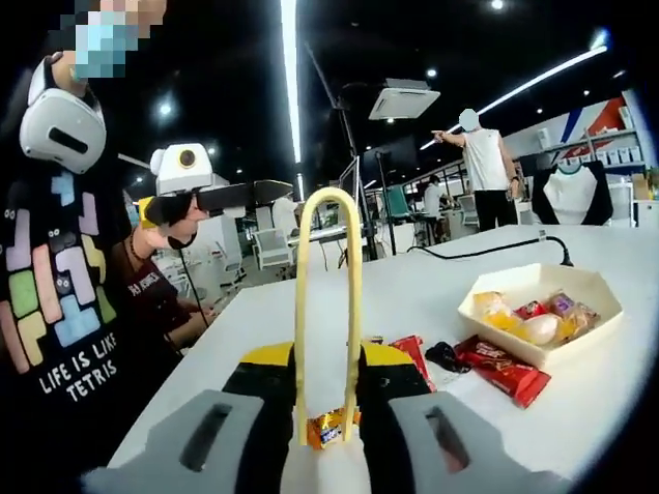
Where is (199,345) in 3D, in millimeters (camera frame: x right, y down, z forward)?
(-199, 152, 267)

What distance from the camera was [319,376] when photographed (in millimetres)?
181

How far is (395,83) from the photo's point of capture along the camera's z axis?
7.291 ft

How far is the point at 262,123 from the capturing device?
127.67 inches

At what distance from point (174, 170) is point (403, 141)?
1.949 m

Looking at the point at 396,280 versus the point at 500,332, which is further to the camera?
the point at 396,280

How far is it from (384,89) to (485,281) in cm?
295.4

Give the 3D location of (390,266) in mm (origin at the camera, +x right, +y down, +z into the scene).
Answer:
(164, 53, 575)

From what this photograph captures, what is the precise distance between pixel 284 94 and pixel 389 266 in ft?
10.297

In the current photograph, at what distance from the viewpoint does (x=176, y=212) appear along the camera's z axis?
0.698ft

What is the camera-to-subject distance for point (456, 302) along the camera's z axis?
0.263m

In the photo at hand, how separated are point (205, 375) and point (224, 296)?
3685mm

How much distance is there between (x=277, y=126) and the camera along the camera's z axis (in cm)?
345.7

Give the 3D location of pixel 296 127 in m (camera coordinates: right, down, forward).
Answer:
(-0.527, -1.939, 3.146)

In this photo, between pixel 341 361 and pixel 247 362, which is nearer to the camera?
pixel 247 362

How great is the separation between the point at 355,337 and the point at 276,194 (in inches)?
8.22

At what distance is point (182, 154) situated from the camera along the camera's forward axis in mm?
219

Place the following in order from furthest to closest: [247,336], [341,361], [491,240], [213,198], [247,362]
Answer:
1. [491,240]
2. [247,336]
3. [213,198]
4. [341,361]
5. [247,362]

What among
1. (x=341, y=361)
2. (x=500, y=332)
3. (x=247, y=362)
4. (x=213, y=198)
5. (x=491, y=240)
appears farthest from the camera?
(x=491, y=240)

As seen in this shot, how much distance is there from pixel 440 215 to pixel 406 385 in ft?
14.465

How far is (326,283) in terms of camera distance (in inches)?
20.96

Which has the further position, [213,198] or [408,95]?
[408,95]

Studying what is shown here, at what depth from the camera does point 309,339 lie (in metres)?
0.264
